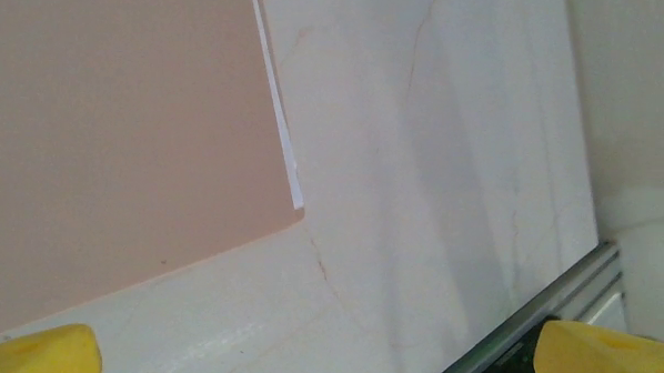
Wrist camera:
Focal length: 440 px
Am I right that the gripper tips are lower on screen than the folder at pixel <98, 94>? yes
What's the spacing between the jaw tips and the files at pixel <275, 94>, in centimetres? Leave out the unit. 18.4
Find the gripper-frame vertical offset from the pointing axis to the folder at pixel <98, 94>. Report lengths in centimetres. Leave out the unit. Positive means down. -2.3
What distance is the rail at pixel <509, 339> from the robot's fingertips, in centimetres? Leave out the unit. 37.0
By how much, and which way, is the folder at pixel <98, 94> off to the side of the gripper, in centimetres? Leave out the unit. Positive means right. -9.8
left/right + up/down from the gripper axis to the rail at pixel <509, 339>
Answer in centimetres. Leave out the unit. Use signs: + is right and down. (18.0, 22.9)
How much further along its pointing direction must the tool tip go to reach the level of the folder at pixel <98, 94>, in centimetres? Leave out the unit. 12.4
